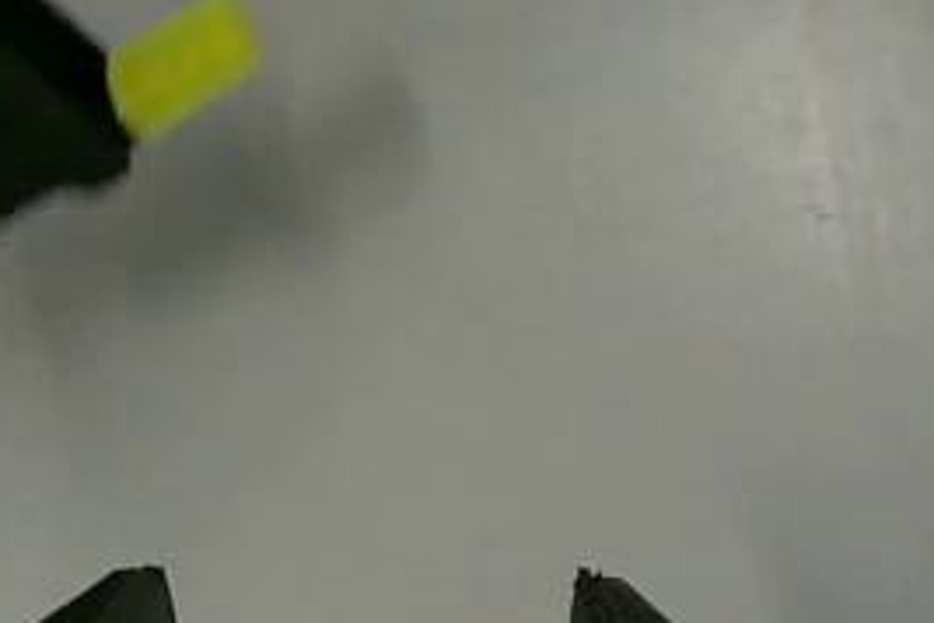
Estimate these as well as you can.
The yellow-capped marker — how long is it in millimetres? 36 mm.
For a two-finger grasp, how wide is the yellow-capped marker in millimetres? 20 mm.
Where along the depth axis is the yellow-capped marker, counting from the camera in millimetres? 304 mm.
